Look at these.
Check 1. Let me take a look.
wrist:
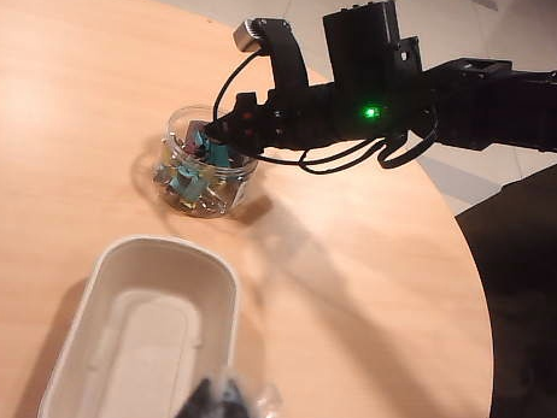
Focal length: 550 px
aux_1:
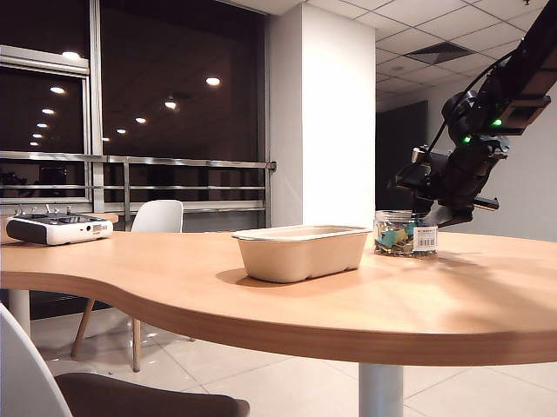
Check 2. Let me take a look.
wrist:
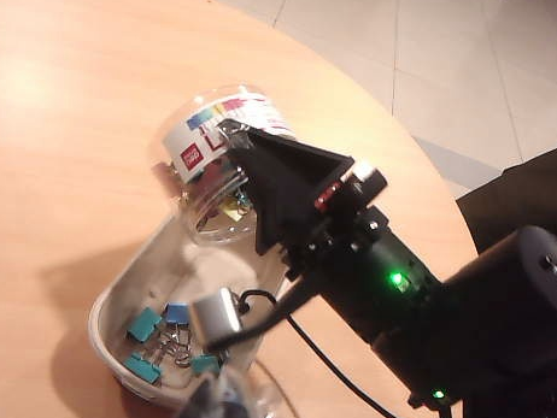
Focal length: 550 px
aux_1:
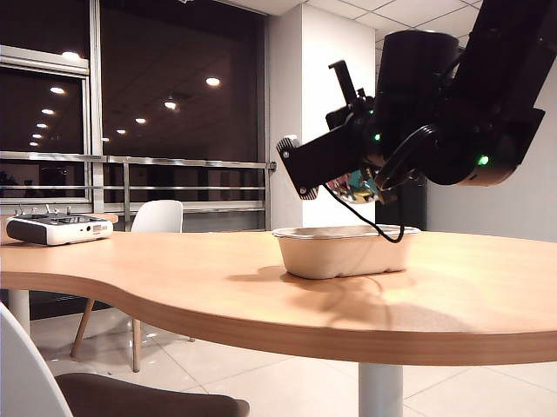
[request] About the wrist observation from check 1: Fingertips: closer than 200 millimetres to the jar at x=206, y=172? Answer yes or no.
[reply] No
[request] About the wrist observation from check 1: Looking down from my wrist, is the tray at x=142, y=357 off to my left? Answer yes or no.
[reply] Yes
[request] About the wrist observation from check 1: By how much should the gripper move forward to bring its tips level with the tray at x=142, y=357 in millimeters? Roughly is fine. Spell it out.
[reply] Two hundred thirty-four millimetres
